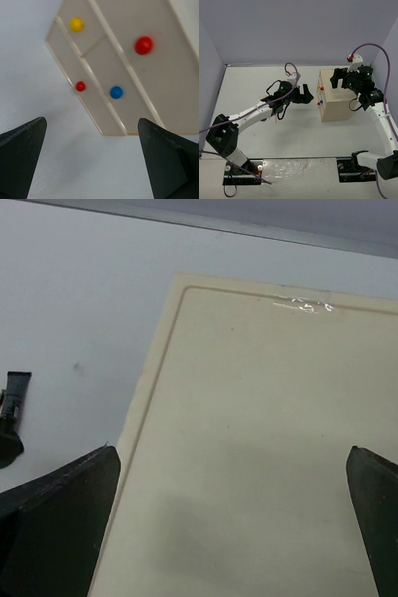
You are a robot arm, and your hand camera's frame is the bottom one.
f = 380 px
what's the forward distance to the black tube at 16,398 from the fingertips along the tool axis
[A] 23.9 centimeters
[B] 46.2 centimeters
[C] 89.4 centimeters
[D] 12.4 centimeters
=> A
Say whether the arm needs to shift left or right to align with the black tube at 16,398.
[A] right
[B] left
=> B
